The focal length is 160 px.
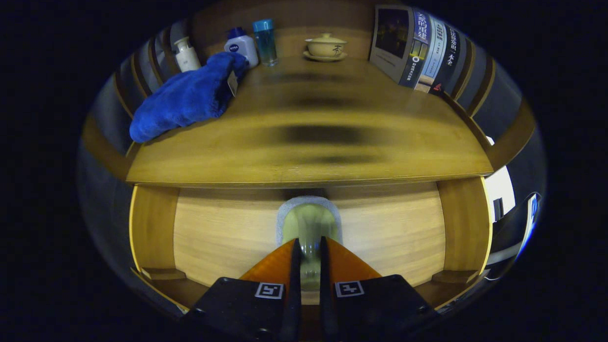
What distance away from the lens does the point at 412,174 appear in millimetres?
107

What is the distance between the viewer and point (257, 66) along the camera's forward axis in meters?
0.259

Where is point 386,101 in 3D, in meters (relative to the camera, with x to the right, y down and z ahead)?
(0.100, -0.099, 0.162)

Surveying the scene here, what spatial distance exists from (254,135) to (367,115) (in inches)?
4.41

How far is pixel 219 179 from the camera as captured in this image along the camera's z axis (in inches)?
4.55

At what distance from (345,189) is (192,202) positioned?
0.269m

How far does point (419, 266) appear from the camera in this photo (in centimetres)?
15.4

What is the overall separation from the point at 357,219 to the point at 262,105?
20.7cm

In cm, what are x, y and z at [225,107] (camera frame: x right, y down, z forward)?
(-9.4, -8.7, 16.2)

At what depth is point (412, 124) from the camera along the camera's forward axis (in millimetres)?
139

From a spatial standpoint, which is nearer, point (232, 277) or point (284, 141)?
point (284, 141)

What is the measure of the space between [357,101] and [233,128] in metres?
0.137

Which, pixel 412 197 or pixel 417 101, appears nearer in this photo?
pixel 417 101

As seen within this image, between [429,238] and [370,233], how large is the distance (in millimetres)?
113

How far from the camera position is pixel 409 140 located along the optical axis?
0.126m

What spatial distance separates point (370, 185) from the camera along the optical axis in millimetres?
116

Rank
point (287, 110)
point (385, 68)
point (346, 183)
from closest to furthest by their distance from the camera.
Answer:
point (346, 183) < point (287, 110) < point (385, 68)

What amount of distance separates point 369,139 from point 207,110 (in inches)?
6.37

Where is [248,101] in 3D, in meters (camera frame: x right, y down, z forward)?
(-0.069, -0.099, 0.173)

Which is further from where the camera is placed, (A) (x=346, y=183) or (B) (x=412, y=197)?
(B) (x=412, y=197)

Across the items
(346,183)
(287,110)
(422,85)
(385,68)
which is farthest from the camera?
(385,68)

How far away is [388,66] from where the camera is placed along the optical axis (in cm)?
20.0

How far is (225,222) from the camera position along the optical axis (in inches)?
8.63
